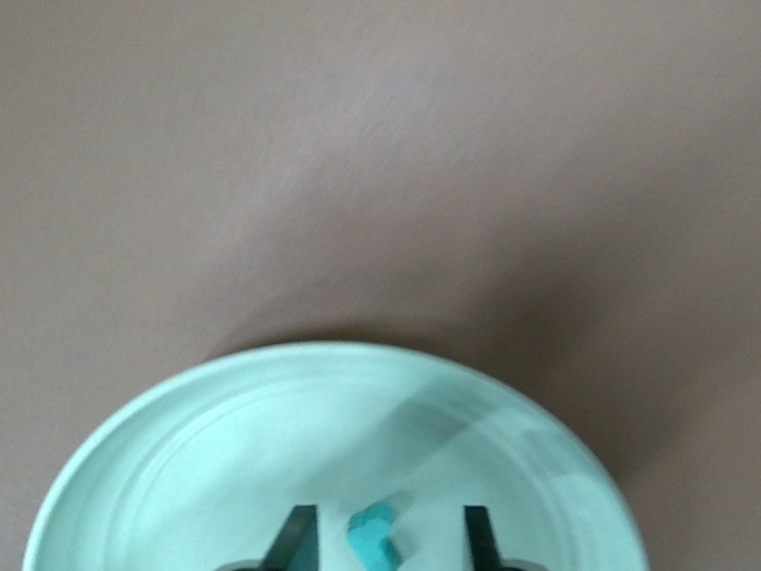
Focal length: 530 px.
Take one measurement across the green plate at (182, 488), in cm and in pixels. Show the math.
Physical span ≈ 17.0 cm
Edges: (45, 499), (622, 499)
Span in pixels = 622 − 45 = 577 px
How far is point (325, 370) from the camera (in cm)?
15.6
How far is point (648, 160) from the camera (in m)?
0.162
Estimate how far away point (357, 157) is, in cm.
15.9
